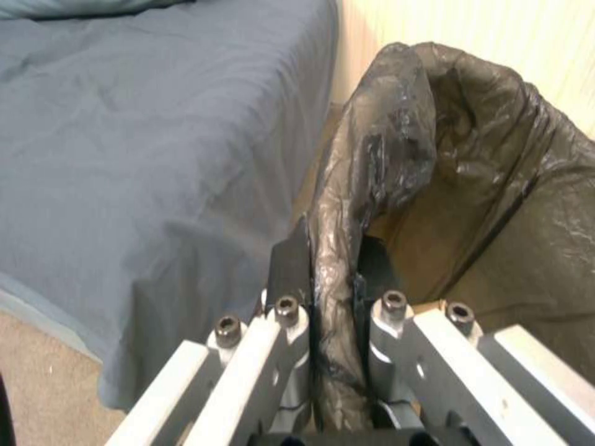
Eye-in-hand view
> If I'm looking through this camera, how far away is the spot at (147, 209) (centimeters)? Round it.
The spot at (147, 209) sits 28 centimetres from the camera.
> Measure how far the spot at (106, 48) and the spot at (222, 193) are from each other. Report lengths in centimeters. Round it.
The spot at (106, 48) and the spot at (222, 193) sit about 37 centimetres from each other.
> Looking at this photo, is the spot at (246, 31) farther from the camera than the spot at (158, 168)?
Yes
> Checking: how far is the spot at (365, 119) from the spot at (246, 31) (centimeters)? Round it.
The Euclidean distance from the spot at (365, 119) to the spot at (246, 31) measures 47 centimetres.
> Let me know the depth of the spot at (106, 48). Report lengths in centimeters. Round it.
In this image, the depth of the spot at (106, 48) is roughly 51 centimetres.
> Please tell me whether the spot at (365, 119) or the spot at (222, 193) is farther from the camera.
Of the spot at (365, 119) and the spot at (222, 193), the one farther from the camera is the spot at (222, 193).
